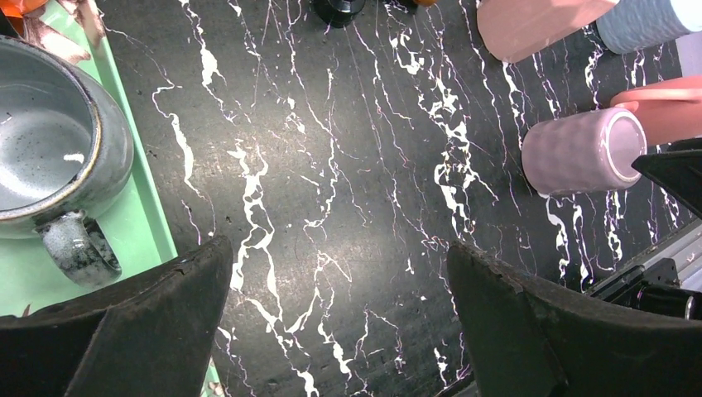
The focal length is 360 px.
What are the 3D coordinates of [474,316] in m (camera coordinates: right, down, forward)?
(0.043, 0.038, 0.118)

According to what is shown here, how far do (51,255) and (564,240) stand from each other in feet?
1.61

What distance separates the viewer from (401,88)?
0.34 metres

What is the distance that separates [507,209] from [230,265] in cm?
33.9

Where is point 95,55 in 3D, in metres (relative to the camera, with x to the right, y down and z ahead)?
(-0.164, -0.097, 0.233)

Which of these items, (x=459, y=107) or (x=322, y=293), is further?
(x=459, y=107)

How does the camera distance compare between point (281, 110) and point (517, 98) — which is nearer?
point (281, 110)

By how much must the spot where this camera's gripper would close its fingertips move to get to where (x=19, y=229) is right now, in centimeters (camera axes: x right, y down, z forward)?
(-14.7, -0.5, 1.3)

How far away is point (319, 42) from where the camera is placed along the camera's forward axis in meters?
0.31

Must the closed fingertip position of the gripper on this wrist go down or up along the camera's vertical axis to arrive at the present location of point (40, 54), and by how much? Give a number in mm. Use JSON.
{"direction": "up", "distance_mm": 83}

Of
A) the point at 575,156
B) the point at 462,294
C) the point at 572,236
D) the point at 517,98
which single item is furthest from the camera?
the point at 572,236

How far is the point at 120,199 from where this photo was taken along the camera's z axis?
0.777 feet

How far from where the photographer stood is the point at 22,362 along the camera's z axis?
5.3 centimetres

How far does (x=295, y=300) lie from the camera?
29.4 centimetres

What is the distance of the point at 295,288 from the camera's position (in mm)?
294

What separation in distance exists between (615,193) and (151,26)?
57.3 cm

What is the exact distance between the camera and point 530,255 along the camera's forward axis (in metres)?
0.41

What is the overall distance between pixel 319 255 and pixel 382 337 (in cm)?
9.9

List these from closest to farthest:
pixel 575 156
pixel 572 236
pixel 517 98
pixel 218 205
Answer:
pixel 218 205 → pixel 575 156 → pixel 517 98 → pixel 572 236

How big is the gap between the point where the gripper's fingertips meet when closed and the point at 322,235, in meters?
0.16

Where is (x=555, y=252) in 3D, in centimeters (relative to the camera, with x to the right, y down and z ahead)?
(25.5, 6.1, 43.0)

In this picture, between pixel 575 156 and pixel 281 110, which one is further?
pixel 575 156

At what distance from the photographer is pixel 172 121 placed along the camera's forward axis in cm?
25.9

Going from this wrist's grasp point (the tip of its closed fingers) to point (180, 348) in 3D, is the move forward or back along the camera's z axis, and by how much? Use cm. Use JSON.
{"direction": "back", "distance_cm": 4.8}

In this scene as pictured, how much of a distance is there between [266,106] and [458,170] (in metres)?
0.20

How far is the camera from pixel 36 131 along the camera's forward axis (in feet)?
0.71

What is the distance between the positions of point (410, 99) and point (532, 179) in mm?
179
